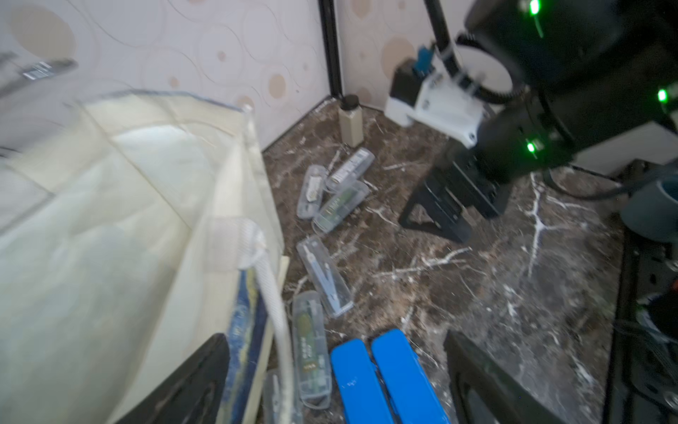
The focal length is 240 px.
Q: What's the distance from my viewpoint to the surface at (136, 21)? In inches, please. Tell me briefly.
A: 14.8 inches or so.
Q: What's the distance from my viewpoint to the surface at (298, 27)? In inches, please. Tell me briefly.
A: The depth is 23.7 inches.
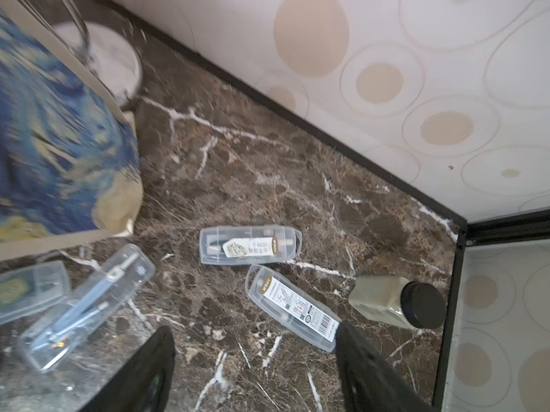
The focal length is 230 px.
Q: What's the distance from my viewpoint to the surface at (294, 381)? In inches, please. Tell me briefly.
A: 11.4 inches or so.
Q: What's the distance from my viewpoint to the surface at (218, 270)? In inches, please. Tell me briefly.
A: The depth is 11.5 inches.
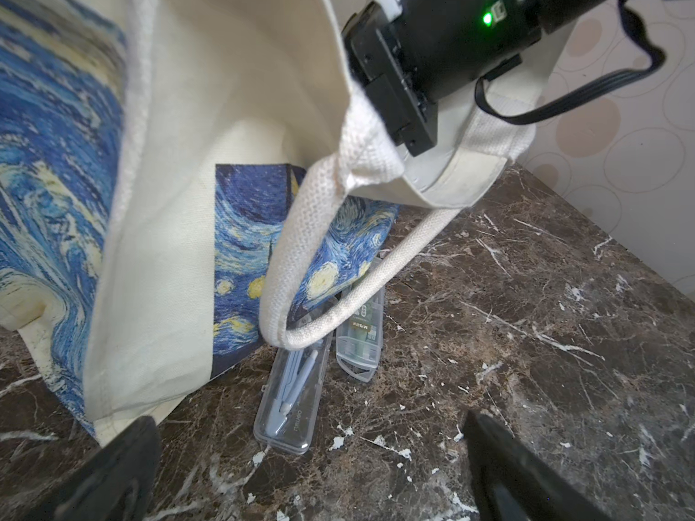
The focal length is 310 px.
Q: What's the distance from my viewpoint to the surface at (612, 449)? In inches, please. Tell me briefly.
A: 12.7 inches or so.
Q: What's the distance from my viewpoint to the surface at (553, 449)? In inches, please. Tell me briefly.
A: The depth is 11.9 inches.
